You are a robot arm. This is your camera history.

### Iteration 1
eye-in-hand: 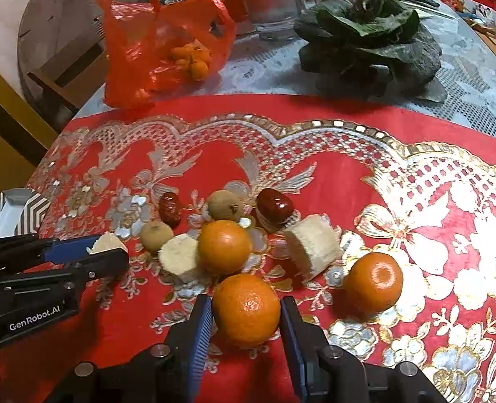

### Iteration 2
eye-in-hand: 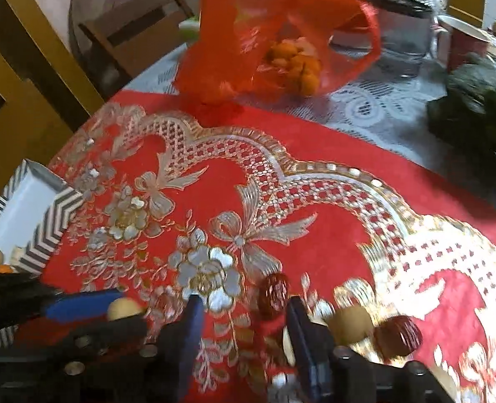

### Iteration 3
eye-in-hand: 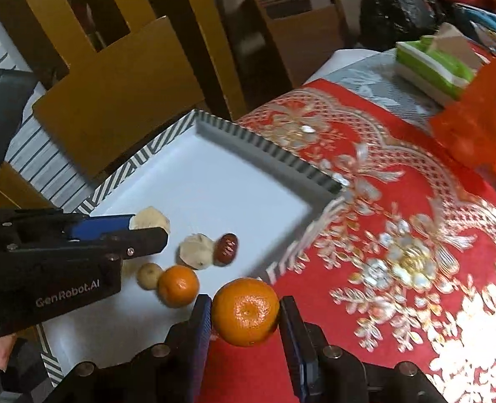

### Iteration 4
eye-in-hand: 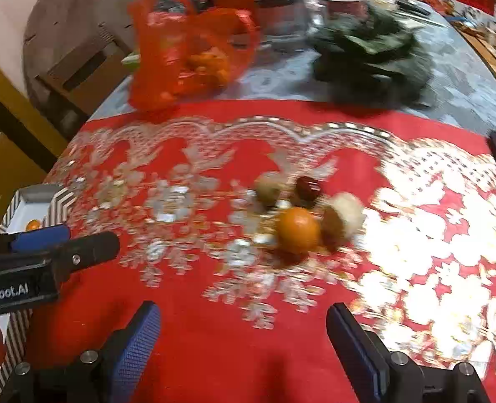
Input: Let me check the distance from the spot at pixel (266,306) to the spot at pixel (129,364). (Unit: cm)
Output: The distance separating the spot at pixel (266,306) and the spot at pixel (129,364) is roughly 12.1 cm.
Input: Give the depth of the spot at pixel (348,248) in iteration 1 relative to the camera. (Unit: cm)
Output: Relative to the camera, the spot at pixel (348,248) in iteration 1 sits at a depth of 15.2 cm.
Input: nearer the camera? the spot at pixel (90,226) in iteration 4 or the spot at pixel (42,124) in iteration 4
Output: Of the spot at pixel (42,124) in iteration 4 and the spot at pixel (90,226) in iteration 4, the one nearer the lens is the spot at pixel (90,226) in iteration 4.
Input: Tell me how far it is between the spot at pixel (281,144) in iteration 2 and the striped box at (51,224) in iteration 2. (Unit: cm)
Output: Measured in 3D, the distance from the spot at pixel (281,144) in iteration 2 to the striped box at (51,224) in iteration 2 is 25.3 cm.
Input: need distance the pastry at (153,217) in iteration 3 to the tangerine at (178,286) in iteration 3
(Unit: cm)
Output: distance from the pastry at (153,217) in iteration 3 to the tangerine at (178,286) in iteration 3 is roughly 5.7 cm
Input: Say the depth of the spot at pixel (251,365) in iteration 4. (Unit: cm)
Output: Looking through the camera, the spot at pixel (251,365) in iteration 4 is about 15.4 cm away.
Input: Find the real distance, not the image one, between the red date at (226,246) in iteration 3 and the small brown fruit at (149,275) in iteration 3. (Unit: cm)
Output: Going straight from the red date at (226,246) in iteration 3 to the small brown fruit at (149,275) in iteration 3 covers 7.6 cm.
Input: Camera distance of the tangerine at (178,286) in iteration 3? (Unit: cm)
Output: The tangerine at (178,286) in iteration 3 lies at roughly 18.8 cm from the camera.
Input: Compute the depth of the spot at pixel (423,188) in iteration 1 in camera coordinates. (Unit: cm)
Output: From the lens, the spot at pixel (423,188) in iteration 1 is about 15.7 cm away.
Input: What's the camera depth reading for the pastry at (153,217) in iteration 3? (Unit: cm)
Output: The scene depth at the pastry at (153,217) in iteration 3 is 18.8 cm.
